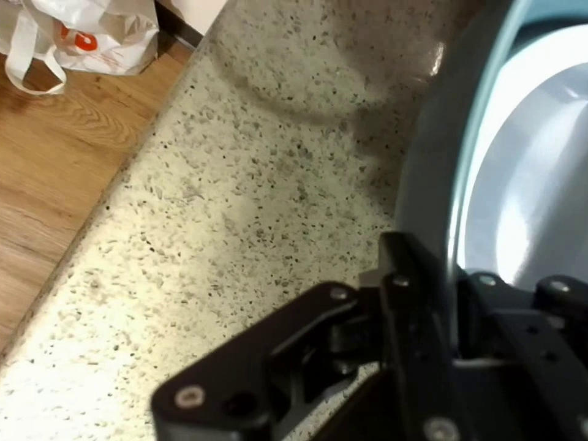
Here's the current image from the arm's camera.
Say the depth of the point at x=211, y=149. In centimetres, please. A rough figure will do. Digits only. 27
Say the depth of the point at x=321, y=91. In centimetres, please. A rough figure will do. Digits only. 29
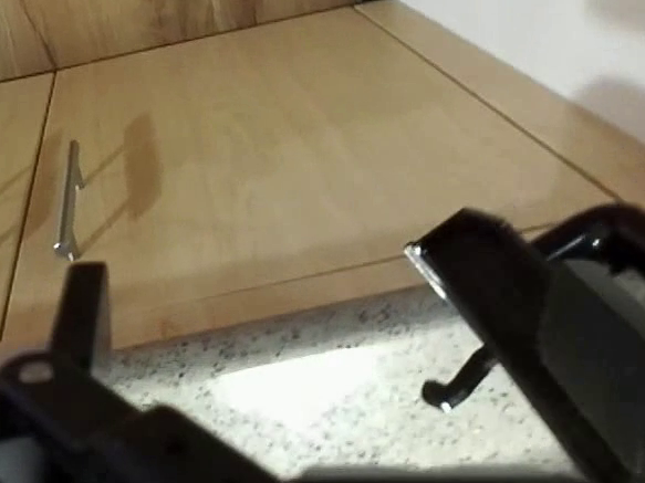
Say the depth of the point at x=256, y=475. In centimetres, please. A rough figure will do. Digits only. 9
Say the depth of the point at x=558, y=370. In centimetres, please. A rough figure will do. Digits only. 17
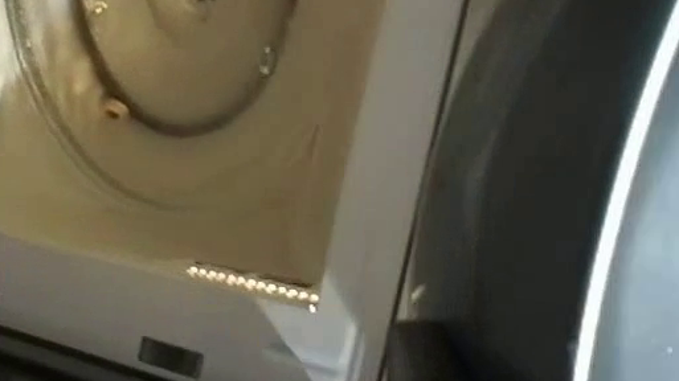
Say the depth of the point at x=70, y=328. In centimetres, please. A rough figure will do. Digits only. 35
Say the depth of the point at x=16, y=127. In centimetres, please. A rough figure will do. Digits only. 44
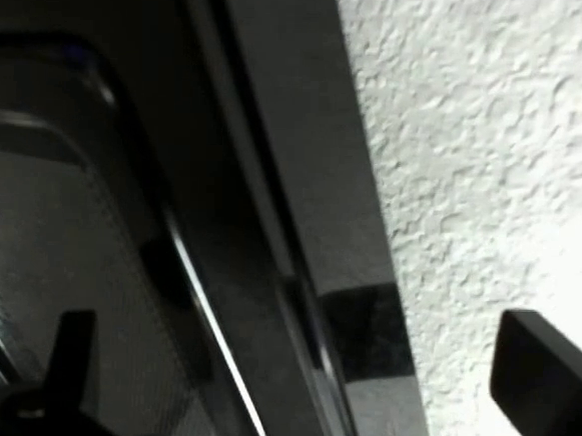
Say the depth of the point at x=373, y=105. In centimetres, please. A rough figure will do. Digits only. 25
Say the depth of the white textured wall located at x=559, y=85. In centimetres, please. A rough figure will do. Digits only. 22
